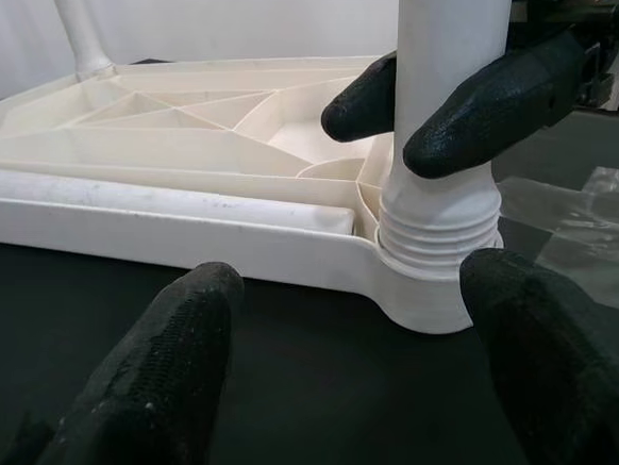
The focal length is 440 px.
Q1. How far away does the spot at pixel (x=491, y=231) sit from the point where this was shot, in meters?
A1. Looks like 0.173 m.

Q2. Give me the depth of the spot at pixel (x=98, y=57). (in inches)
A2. I'd say 17.1 in.

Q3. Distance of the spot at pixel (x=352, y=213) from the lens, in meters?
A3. I'd estimate 0.213 m.

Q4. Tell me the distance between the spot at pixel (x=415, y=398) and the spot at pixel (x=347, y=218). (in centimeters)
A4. Roughly 8.6 cm.

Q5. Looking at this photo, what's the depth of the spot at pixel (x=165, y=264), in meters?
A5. Close to 0.245 m.

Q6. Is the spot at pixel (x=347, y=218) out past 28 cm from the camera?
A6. No

